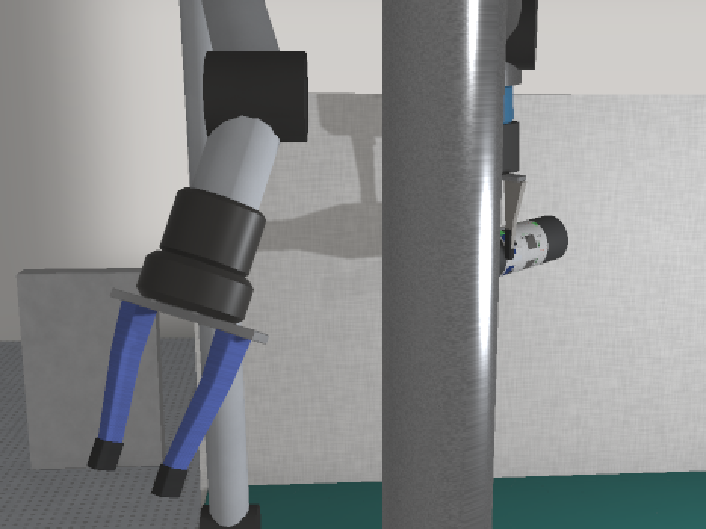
(1) What's the distance from my viewpoint to the spot at pixel 573,475? Tell me briefly.
Solution: I'd say 146.5 centimeters.
(2) At what distance from the camera does the spot at pixel 464,399 appear? Tell me briefly.
Solution: About 67.1 centimeters.
(3) What depth would a depth sensor at the camera report for the spot at pixel 519,9? Tell me briefly.
Solution: 107.6 centimeters.
(4) how far away is the spot at pixel 520,12 from the camera in this shot
Tell me briefly.
Solution: 109.9 centimeters or so.
(5) Q: distance between the spot at pixel 218,360 and the spot at pixel 464,399? Tell me briefly.
Solution: Around 18.3 centimeters, point to point.
(6) camera to the spot at pixel 372,363 distance pls
Tell me briefly.
Solution: 141.5 centimeters from the camera.
